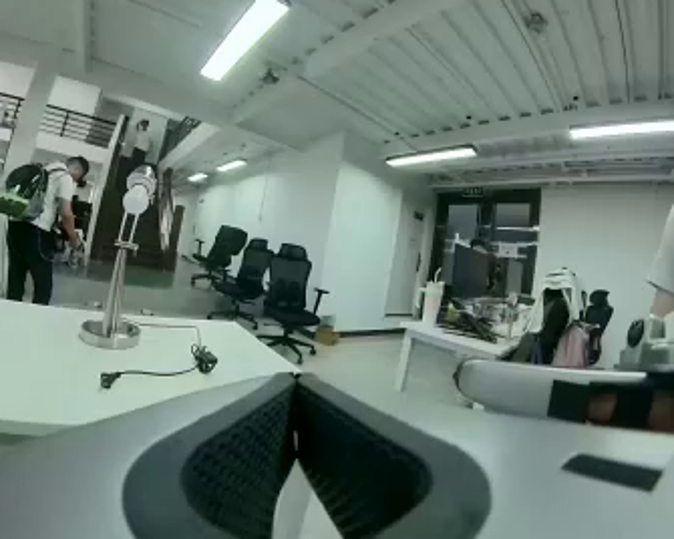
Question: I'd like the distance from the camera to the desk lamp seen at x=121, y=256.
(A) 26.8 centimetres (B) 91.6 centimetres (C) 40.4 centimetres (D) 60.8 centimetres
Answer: D

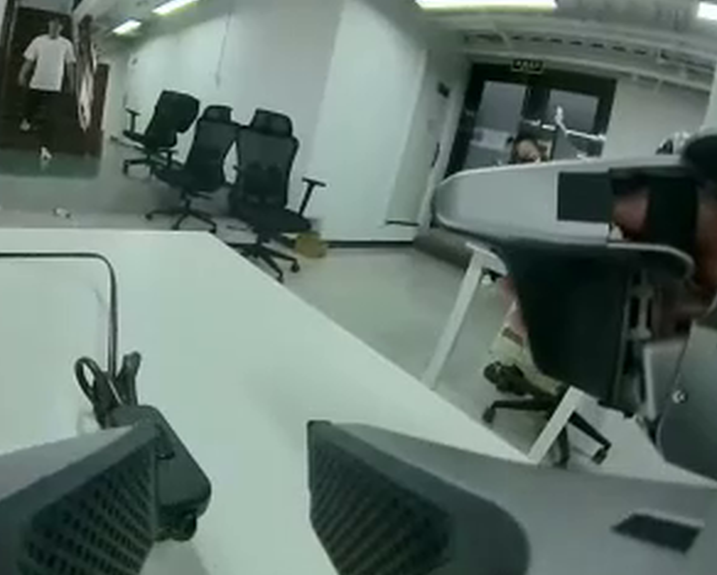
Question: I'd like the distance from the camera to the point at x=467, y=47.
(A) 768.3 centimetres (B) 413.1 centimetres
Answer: B

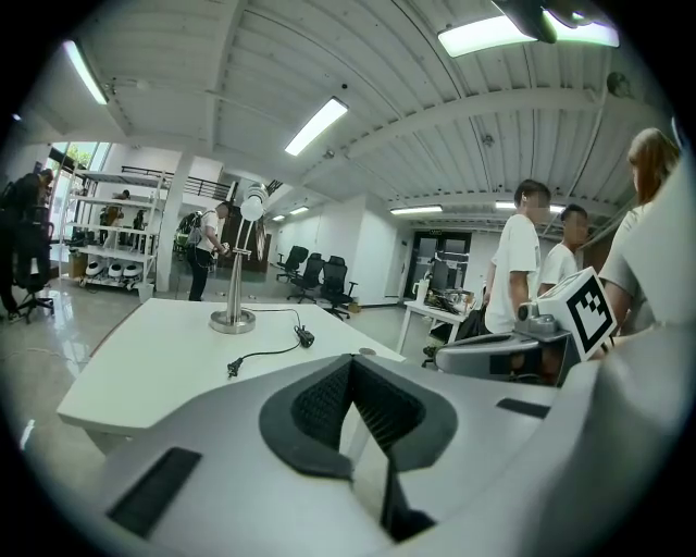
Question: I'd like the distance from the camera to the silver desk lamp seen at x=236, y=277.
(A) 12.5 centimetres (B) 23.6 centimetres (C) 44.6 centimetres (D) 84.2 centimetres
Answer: C

